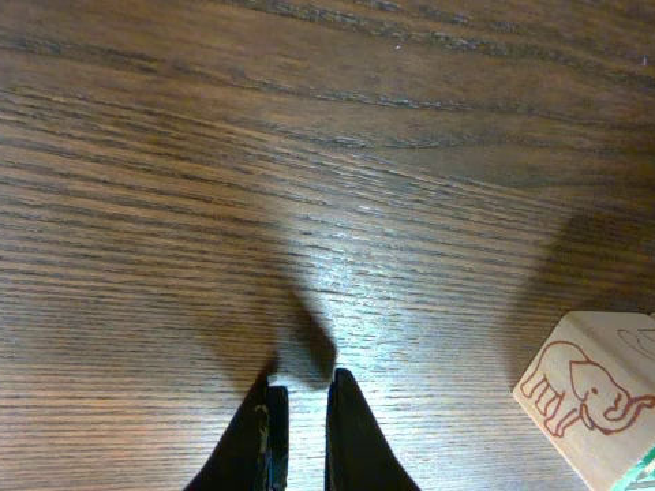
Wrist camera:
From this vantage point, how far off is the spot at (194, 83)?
about 6.0 centimeters
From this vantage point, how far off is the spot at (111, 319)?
about 7.5 centimeters
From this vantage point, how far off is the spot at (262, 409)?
about 7.8 centimeters
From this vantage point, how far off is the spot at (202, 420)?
about 9.5 centimeters
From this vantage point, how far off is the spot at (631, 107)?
about 8.7 centimeters
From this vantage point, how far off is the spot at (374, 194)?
about 7.9 centimeters
